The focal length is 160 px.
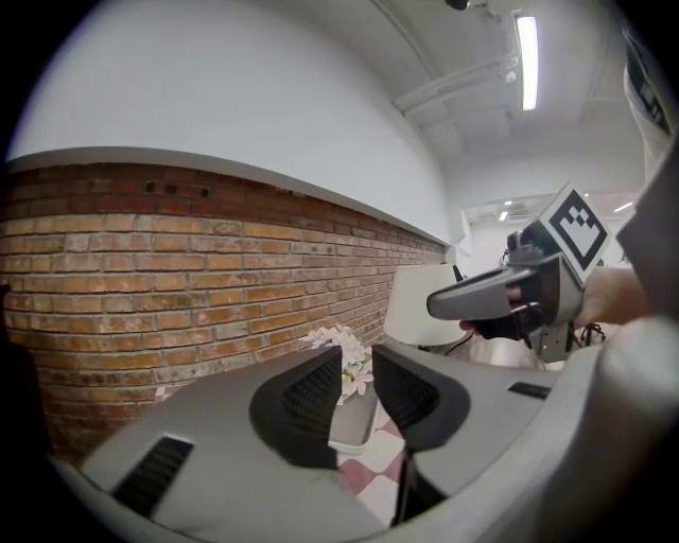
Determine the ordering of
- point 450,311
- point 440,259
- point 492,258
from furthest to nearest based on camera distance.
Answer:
1. point 492,258
2. point 440,259
3. point 450,311

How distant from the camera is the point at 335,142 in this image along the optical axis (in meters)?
0.60

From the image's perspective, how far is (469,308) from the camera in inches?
4.37

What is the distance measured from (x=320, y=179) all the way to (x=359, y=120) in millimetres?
577

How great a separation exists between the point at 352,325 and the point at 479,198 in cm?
277.7

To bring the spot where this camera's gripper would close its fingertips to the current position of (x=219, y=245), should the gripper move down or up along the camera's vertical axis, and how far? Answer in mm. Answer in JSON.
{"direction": "up", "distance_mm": 125}

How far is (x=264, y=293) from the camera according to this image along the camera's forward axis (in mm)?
528

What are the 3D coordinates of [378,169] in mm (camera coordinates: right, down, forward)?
(181, -573, 833)

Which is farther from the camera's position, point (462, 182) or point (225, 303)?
point (462, 182)

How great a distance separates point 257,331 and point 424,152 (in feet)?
7.92

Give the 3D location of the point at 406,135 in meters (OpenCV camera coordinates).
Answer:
(0.590, -1.312, 1.257)

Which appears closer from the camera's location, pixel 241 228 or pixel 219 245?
pixel 219 245

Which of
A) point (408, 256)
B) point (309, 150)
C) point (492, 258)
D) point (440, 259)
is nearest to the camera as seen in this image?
point (309, 150)

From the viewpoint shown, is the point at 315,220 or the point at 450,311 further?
the point at 315,220

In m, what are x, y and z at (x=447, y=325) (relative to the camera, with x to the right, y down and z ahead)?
(0.208, 0.118, 0.291)

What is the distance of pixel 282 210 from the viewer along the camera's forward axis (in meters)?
0.58

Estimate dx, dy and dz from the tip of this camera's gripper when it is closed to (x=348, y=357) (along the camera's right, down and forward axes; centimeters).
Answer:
(-0.4, 14.2, 21.2)

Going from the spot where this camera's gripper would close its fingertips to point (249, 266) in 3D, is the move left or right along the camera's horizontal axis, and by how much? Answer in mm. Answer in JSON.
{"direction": "left", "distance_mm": 337}

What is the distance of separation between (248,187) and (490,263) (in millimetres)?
3990

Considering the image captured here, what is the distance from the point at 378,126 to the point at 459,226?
211.0cm

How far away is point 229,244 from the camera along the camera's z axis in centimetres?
44.8

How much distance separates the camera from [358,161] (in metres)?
0.70

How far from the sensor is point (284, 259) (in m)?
0.59

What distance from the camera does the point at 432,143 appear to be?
77.80 inches

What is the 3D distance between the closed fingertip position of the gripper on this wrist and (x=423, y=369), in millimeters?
52

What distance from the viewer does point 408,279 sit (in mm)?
346

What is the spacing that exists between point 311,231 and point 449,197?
2.69 metres
